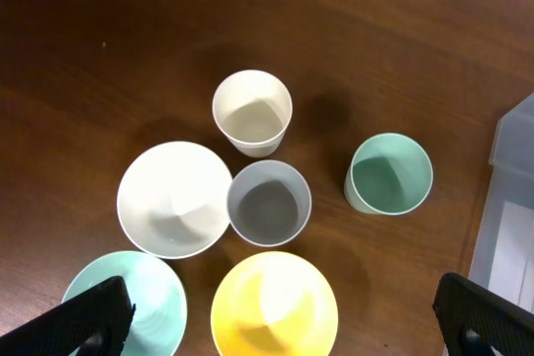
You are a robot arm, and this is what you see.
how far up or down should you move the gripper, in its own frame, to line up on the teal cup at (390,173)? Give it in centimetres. 8.5 down
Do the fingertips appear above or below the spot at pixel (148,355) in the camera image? above
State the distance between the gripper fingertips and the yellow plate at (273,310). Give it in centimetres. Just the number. 27.4
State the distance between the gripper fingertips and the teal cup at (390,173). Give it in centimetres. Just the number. 30.3
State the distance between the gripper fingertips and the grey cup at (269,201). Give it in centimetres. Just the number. 27.4
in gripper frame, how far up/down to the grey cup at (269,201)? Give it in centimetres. 11.3 down
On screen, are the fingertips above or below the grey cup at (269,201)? below
